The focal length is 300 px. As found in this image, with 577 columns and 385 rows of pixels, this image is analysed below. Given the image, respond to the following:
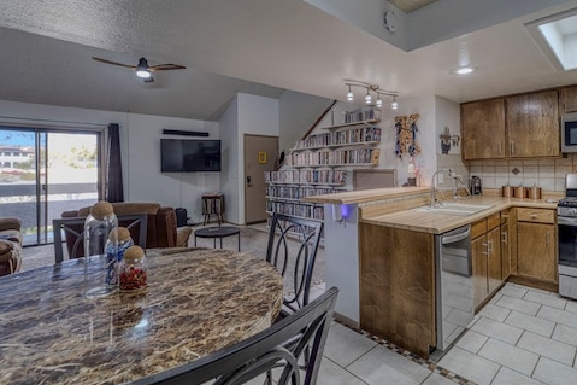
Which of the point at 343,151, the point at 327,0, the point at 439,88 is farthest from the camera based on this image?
the point at 343,151

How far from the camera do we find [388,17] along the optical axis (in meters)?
1.91

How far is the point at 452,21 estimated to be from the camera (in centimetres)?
186

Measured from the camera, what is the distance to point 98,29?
185cm

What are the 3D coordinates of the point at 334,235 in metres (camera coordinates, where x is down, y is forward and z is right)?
(0.37, 2.62, 0.41)

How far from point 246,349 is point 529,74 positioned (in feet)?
11.3

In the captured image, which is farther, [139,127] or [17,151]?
[139,127]

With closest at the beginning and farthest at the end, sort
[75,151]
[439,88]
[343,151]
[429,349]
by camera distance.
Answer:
[429,349]
[439,88]
[343,151]
[75,151]

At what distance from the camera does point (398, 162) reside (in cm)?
396

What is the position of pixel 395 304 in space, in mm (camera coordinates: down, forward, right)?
(818, 2239, 805)

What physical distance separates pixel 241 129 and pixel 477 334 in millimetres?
5661

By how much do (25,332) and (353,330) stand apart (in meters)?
2.15

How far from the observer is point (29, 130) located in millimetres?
5511

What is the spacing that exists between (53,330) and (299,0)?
1.69m

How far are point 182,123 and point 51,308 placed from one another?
667 cm

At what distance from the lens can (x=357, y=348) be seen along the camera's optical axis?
7.42 feet

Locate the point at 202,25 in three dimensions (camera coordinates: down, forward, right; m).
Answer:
(-1.05, 1.78, -0.53)

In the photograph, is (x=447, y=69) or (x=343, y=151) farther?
(x=343, y=151)

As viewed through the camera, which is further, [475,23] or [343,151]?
[343,151]

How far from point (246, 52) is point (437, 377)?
2569 mm

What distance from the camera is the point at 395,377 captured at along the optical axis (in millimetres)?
1946

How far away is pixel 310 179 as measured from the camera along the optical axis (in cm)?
543

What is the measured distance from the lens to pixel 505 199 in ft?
11.1
